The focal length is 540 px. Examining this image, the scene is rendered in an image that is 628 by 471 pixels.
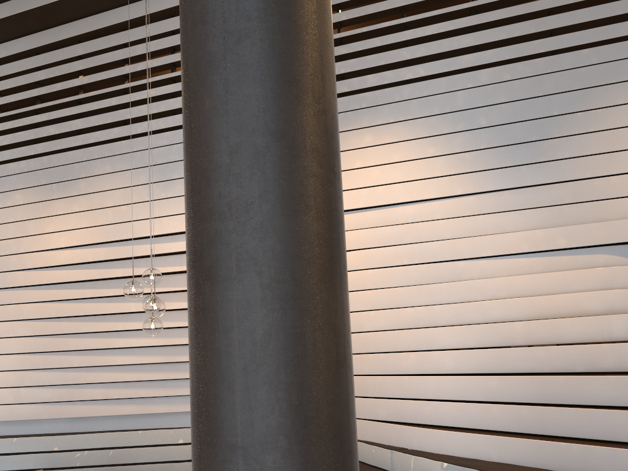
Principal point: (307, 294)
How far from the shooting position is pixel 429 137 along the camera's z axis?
462cm

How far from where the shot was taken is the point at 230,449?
3.52 feet

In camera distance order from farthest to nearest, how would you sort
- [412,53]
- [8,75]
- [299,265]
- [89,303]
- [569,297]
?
[8,75] > [89,303] > [412,53] > [569,297] > [299,265]

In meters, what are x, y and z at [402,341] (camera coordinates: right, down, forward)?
(0.76, 0.38, 4.34)

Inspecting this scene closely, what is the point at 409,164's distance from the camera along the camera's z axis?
462cm

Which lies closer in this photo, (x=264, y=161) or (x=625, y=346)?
(x=264, y=161)

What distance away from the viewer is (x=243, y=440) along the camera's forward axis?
3.49 ft

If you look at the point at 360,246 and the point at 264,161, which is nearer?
the point at 264,161

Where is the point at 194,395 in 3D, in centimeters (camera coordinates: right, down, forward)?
(-24, 22, 116)

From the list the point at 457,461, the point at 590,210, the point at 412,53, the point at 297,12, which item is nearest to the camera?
the point at 297,12

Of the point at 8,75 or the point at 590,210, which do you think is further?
the point at 8,75

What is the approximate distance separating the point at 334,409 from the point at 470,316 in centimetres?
327

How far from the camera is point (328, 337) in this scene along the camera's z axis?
1.13 metres

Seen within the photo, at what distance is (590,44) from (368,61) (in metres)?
1.79

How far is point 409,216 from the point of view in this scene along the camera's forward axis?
461cm

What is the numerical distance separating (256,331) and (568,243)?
3.72 m

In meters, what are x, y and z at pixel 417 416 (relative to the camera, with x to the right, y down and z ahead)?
(0.82, 0.92, 4.04)

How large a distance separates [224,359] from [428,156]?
391 centimetres

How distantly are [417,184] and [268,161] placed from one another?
3.67 metres

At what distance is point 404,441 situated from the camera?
403cm

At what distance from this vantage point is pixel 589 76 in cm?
424

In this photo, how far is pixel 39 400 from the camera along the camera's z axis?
583cm

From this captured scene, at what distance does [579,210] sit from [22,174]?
557 centimetres
